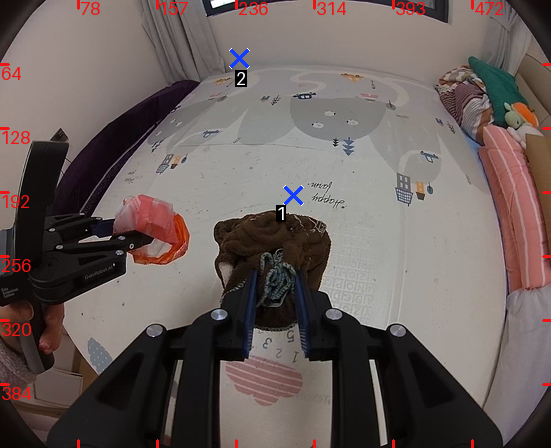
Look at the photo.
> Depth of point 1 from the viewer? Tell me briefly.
Point 1 lies at roughly 552 mm from the camera.
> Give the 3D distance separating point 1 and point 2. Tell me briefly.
The 3D distance between point 1 and point 2 comes to 1253 mm.
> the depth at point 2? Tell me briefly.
Relative to the camera, point 2 sits at a depth of 1140 mm.
